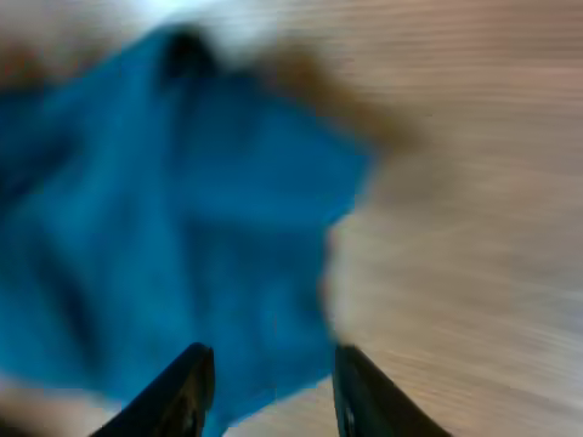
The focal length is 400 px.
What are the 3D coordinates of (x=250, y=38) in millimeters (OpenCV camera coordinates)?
(-19, -82, 177)

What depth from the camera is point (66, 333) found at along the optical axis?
0.944ft

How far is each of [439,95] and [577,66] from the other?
0.044m

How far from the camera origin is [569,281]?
0.519ft

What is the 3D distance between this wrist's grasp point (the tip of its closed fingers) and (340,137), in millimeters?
110

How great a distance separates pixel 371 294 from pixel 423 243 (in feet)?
0.122

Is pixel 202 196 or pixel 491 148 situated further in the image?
pixel 202 196

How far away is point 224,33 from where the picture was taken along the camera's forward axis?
18.2cm

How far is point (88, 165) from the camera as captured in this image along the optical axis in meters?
0.231

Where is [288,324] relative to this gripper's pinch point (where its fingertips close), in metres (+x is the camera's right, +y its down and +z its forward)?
(0.003, 0.024, 0.123)

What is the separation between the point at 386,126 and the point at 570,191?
0.071 m

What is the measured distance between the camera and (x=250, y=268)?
218 mm

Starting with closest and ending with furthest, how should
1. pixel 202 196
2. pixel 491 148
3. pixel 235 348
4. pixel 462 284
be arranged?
pixel 491 148 → pixel 462 284 → pixel 202 196 → pixel 235 348

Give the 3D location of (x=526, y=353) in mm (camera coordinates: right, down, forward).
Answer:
(101, 58, 173)

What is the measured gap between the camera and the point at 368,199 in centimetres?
18.0

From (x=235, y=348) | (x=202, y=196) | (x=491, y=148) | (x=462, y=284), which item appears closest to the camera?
(x=491, y=148)

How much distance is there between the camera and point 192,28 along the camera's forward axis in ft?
0.615

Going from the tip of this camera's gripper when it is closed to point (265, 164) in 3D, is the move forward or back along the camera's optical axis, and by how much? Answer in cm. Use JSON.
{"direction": "forward", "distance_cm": 9.3}

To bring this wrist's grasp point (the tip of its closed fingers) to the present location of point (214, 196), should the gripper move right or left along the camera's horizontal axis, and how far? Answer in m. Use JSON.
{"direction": "left", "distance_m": 0.035}

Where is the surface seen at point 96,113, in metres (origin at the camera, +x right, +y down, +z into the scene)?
(-0.111, -0.060, 0.219)

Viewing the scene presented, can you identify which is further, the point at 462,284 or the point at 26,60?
the point at 26,60

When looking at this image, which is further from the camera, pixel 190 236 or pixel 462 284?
pixel 190 236

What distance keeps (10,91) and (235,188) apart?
0.184m

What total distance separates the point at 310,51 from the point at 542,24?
0.276 ft

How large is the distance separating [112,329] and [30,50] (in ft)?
0.628

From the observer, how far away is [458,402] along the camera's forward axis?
194 millimetres

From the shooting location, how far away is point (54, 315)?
0.936 ft
